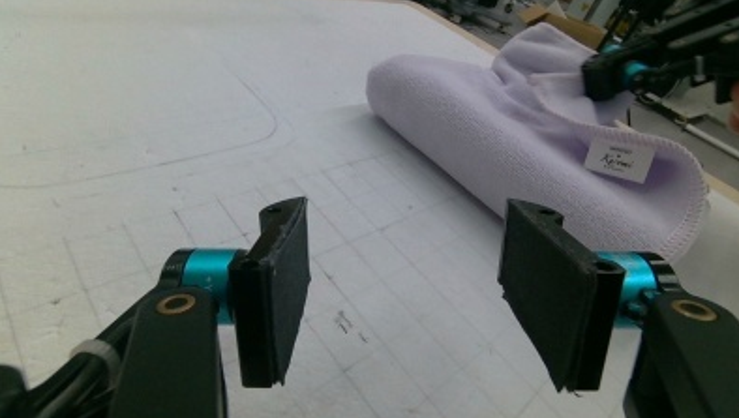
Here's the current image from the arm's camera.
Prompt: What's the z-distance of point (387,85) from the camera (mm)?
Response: 248 mm

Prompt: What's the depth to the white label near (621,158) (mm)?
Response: 210 mm

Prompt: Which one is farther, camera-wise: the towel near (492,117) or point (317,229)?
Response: the towel near (492,117)

